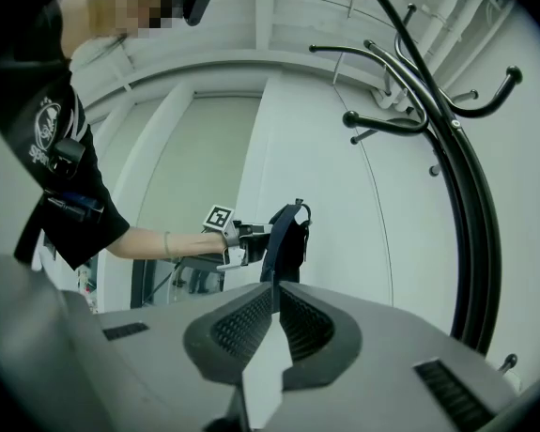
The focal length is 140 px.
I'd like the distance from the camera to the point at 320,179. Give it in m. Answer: around 0.711 metres
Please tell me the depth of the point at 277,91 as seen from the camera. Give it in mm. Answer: around 889 millimetres
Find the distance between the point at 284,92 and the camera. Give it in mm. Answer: around 895 millimetres
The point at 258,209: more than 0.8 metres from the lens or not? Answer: no
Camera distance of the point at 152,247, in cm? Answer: around 27.3 centimetres
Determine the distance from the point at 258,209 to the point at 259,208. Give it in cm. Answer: around 1.0 centimetres
